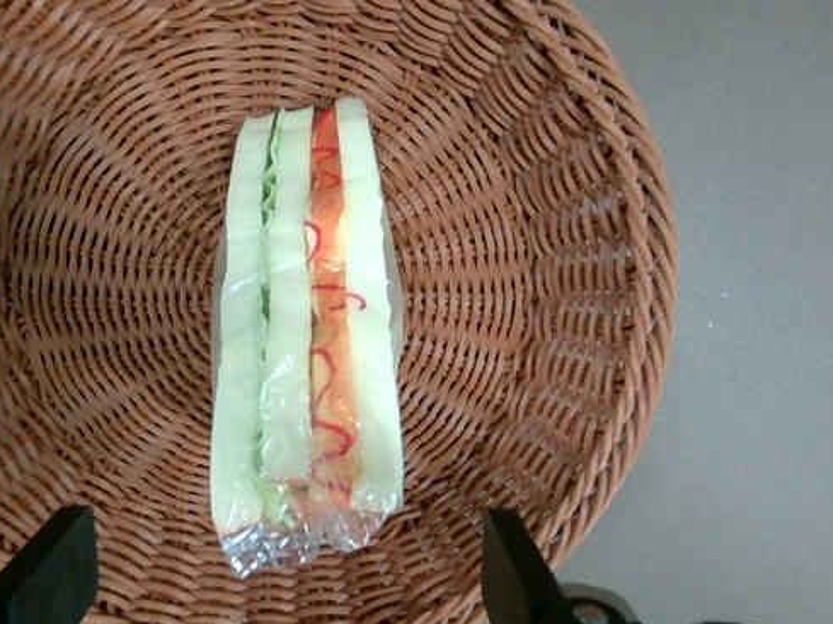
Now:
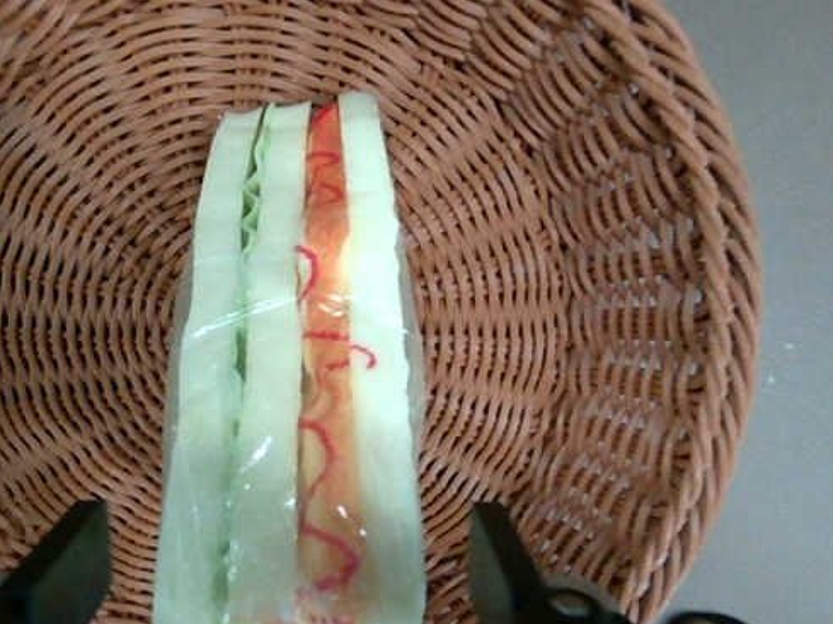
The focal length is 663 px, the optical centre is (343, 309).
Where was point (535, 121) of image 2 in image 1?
[498, 114]
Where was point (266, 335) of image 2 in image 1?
[283, 287]
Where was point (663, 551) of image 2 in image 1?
[605, 457]
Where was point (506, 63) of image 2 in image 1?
[471, 69]
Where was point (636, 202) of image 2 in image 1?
[578, 177]
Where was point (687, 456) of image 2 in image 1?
[622, 380]
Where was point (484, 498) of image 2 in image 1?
[468, 428]
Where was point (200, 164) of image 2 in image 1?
[226, 159]
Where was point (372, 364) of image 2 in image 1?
[363, 306]
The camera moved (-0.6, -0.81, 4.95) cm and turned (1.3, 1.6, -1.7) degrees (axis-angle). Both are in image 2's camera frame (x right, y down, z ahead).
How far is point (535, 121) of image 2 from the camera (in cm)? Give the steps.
Match in image 1: (498, 114)
Lens distortion: small
With the camera's turn undone = (498, 114) rotated by (-1.3, -1.6, 1.7) degrees = (483, 136)
Parallax in x = 483 - 535 = -52 px
Pixels from centre = 483 - 343 = 140 px
Depth = (focal length · move right - pixels from centre · move ahead) / parallax = (663 · (-0.6) - 140 · 4.95) / (-52) = (-397.8 - 693) / (-52) = -1090.8 / (-52) = 21.0 cm
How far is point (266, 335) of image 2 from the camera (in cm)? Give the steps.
Match in image 1: (283, 287)
Lens distortion: small
With the camera's turn undone = (283, 287) rotated by (-1.3, -1.6, 1.7) degrees = (265, 300)
Parallax in y = 300 - 335 = -35 px
Pixels from centre = 300 - 309 = -9 px
Depth = (focal length · move down - pixels from centre · move ahead) / parallax = (663 · (-0.81) - (-9) · 4.95) / (-35) = (-537.03 - (-44.55)) / (-35) = -492.48 / (-35) = 14.1 cm
